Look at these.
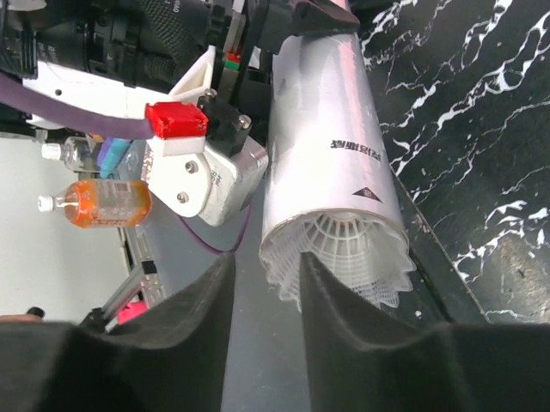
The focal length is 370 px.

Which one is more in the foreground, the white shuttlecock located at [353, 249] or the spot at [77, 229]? The white shuttlecock located at [353, 249]
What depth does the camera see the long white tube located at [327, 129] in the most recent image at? 17.7 cm
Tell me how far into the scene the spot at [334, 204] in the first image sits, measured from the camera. 14.7 cm
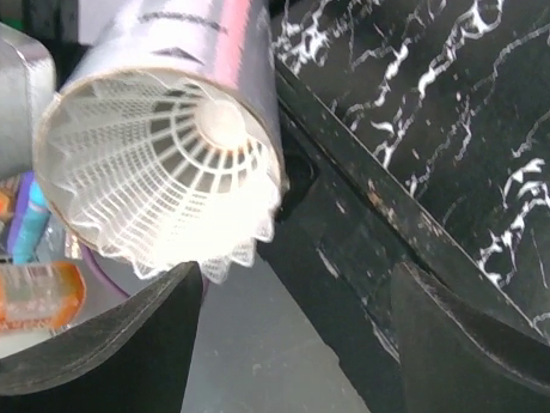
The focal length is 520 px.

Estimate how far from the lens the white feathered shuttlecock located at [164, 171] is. 16.0 cm
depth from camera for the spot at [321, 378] 46.6 cm
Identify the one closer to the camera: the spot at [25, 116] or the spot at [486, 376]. The spot at [486, 376]
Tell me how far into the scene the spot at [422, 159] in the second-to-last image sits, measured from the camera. 39.1 cm
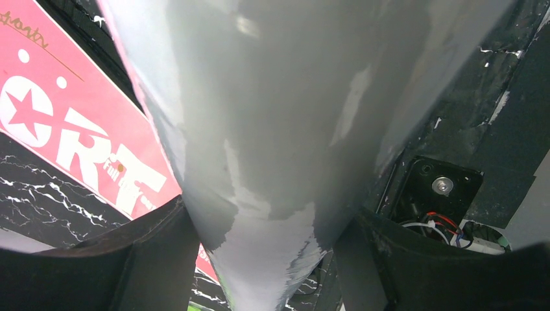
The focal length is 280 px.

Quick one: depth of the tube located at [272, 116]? 5.2 cm
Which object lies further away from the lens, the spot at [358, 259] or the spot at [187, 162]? The spot at [358, 259]
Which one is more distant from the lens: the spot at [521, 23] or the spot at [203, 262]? The spot at [203, 262]
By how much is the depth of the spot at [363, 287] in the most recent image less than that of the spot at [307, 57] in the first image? 13.4 cm
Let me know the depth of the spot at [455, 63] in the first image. 36.8 cm
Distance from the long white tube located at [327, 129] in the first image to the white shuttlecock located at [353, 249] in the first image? 6.1 cm
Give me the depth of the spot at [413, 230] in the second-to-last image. 40.7 cm
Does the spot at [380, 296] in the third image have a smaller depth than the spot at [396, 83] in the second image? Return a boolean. True
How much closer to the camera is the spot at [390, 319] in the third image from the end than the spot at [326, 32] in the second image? 38.9 cm
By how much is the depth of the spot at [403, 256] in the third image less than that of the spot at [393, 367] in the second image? 34.9 cm
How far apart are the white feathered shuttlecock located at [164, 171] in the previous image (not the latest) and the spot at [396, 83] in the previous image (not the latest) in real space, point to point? 30.2 cm
